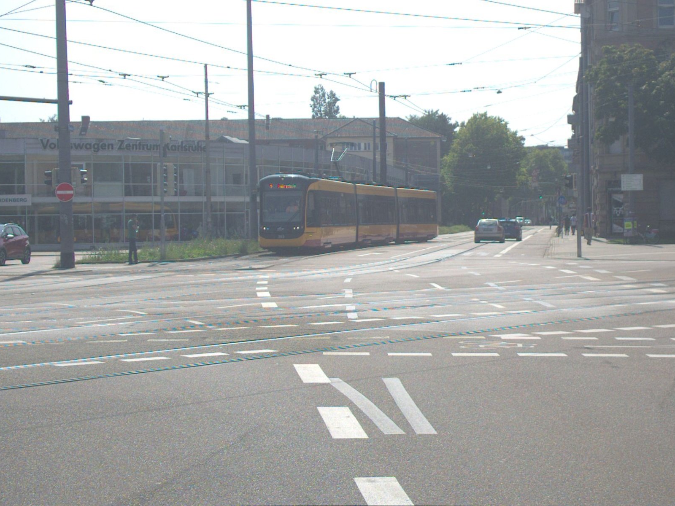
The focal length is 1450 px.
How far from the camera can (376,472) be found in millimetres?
8872

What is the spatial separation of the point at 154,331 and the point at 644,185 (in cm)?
5221

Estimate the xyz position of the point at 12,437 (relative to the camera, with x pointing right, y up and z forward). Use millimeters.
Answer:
(-2249, -1271, 10020)

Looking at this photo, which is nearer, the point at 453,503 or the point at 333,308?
the point at 453,503

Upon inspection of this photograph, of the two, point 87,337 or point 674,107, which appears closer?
point 87,337

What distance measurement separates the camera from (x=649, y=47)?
244 ft

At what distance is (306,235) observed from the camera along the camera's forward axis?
60.5 meters

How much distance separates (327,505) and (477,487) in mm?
1052

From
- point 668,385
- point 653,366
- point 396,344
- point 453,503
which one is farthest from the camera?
point 396,344

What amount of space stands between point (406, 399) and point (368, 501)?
3.95m

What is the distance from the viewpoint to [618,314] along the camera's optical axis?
68.2 ft

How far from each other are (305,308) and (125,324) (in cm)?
367

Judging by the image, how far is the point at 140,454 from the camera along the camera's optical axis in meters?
9.42

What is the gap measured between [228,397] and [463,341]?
5.65 m

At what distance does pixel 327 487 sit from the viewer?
841cm

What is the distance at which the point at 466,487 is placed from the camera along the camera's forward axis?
8.37 m

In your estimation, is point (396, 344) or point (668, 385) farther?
point (396, 344)

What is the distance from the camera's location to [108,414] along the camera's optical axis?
11.1m

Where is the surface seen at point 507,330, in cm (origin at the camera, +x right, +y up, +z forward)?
(214, -97, 1815)

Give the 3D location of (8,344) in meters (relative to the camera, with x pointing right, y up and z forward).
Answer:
(-3.92, -1.08, 17.25)

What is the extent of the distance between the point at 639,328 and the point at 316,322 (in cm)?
447

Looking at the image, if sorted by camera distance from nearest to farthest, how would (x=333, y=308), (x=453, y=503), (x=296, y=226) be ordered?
1. (x=453, y=503)
2. (x=333, y=308)
3. (x=296, y=226)

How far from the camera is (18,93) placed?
1838 inches
